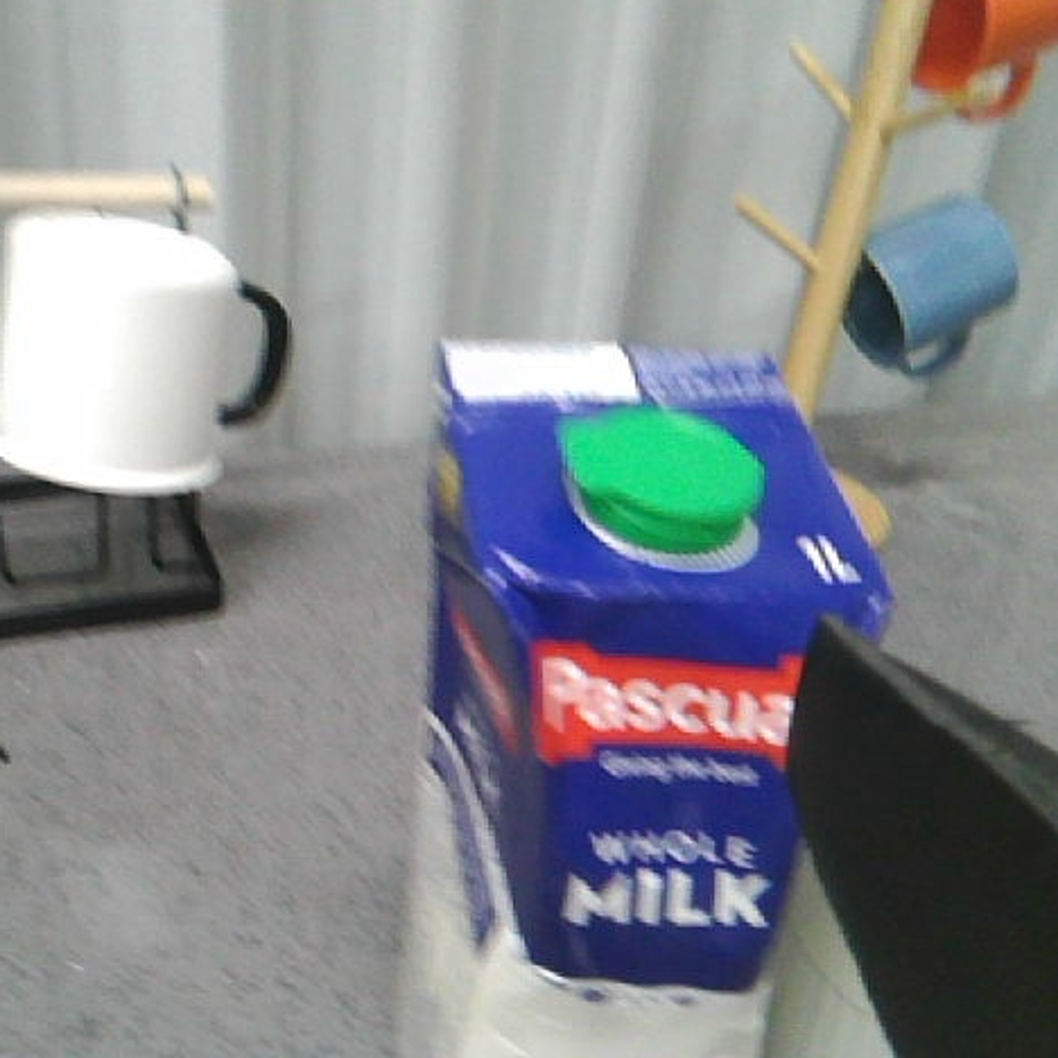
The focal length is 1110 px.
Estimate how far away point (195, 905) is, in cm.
35.5
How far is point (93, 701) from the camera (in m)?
0.444
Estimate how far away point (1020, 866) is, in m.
0.070
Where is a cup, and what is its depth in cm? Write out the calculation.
Pixel: (116, 306)
Edges: (118, 492), (156, 224)
Size in pixels = sqrt((156 - 118)^2 + (492 - 224)^2) = 271 px
Physical size: about 10.6 cm
Distance = focal length * physical size / size in pixels = 1110 * 10.6 / 271 = 43.4 cm
